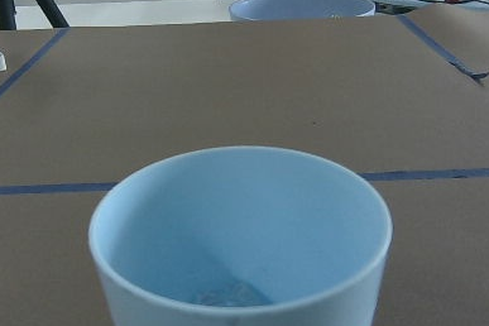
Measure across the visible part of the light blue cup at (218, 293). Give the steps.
True span ≈ 6.6 cm
Endpoints: (105, 293), (378, 293)
Apparent span = 378 − 105 = 273 px
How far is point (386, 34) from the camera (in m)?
0.63
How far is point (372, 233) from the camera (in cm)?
15.9
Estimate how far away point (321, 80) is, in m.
0.50
